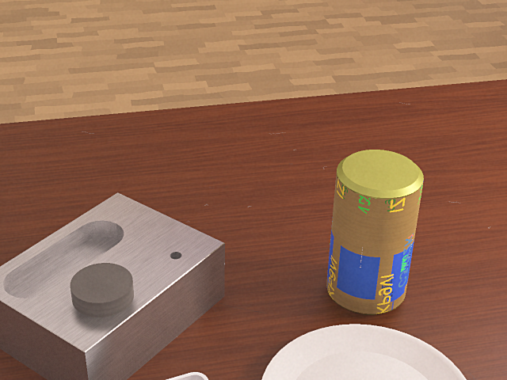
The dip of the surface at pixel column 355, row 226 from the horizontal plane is 90°.
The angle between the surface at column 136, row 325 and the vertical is 0°.
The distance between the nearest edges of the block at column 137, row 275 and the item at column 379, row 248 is 8.5 centimeters.
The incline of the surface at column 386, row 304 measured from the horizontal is 90°.
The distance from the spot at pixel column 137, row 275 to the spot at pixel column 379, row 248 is 18.4 centimeters.
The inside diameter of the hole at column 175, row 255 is 0.9 centimeters.
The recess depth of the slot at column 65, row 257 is 1.7 centimeters.
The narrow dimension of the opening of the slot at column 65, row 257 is 3.9 centimeters.
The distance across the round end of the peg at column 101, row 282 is 4.5 centimeters.
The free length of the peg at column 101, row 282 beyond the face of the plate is 1.4 centimeters.
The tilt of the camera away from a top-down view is 56°.
